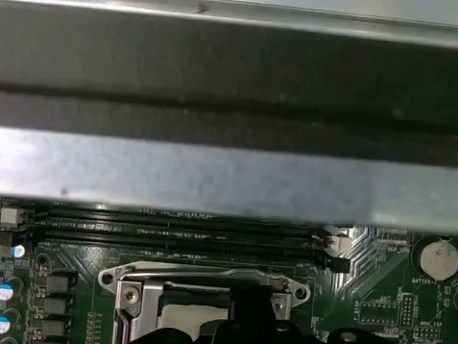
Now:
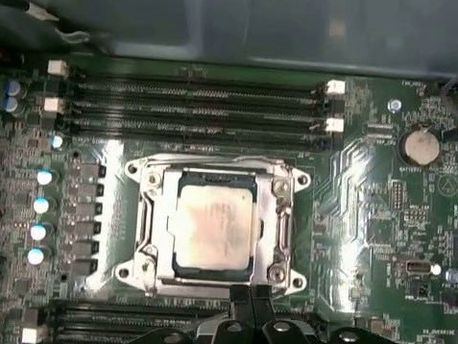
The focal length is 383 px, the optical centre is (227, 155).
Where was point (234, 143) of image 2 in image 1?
[224, 253]
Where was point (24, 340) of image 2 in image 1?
out of view
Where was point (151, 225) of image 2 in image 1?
out of view
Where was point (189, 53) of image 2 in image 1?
hidden
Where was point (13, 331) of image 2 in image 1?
out of view
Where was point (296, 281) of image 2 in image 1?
out of view
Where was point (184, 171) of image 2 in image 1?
[167, 285]
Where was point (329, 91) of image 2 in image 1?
hidden
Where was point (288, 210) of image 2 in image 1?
hidden
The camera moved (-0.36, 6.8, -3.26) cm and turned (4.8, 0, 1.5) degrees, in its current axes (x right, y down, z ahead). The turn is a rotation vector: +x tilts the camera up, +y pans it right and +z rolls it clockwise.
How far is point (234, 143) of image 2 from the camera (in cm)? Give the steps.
In image 1: (224, 253)
Lens distortion: small
With the camera's turn undone = (224, 253) rotated by (-4.8, 0, -1.5) degrees = (227, 288)
Shift in y = 288 - 143 = 145 px
Pixels from centre = 288 - 155 = 133 px
Depth = (focal length × move down - pixels from centre × move ahead) / shift = (383 × 6.8 - 133 × (-3.26)) / 145 = (2604.4 - (-433.58)) / 145 = 3037.98 / 145 = 21.0 cm
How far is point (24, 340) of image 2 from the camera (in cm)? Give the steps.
In image 1: out of view, so can't triangulate
Depth ≈ 18.1 cm
